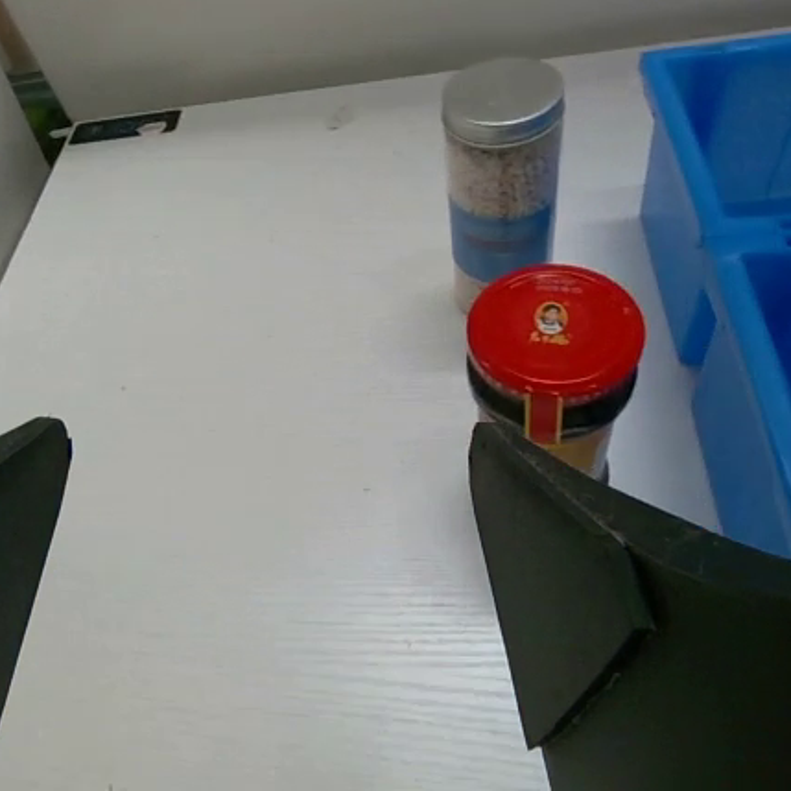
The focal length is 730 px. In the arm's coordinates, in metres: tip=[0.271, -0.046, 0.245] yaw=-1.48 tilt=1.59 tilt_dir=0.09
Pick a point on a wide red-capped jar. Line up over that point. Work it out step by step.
Wide red-capped jar: pixel (555, 330)
Where the gripper would land: (370, 724)
Error right in the image ≈ 0.090 m
Error up in the image ≈ 0.101 m
Image right, in the arm's axes = (cos(yaw), sin(yaw)) = (cos(-1.48), sin(-1.48)) = (0.091, -0.996)
Image up, in the arm's axes = (-sin(yaw), cos(yaw)) = (0.996, 0.091)
Move = error right × image right + error up × image up = 0.090 × (0.091, -0.996) + 0.101 × (0.996, 0.091) = (0.109, -0.080) m
New position = tip + move = (0.271, -0.046) + (0.109, -0.080) = (0.380, -0.126) m
Length of the move = √(0.109² + (-0.080)²) = 0.135 m
Already lined up (within 0.02 m)? 0.135 ≥ 0.02, so no
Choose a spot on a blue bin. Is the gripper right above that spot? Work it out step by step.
Blue bin: pixel (773, 137)
Where the gripper would land: (370, 724)
Error right in the image ≈ 0.264 m
Error up in the image ≈ 0.292 m
Image right, in the arm's axes = (cos(yaw), sin(yaw)) = (cos(-1.48), sin(-1.48)) = (0.091, -0.996)
Image up, in the arm's axes = (-sin(yaw), cos(yaw)) = (0.996, 0.091)
Move = error right × image right + error up × image up = 0.264 × (0.091, -0.996) + 0.292 × (0.996, 0.091) = (0.315, -0.236) m
New position = tip + move = (0.271, -0.046) + (0.315, -0.236) = (0.586, -0.282) m
Length of the move = √(0.315² + (-0.236)²) = 0.394 m
Lined up (within 0.02 m)? 0.394 ≥ 0.02, so no
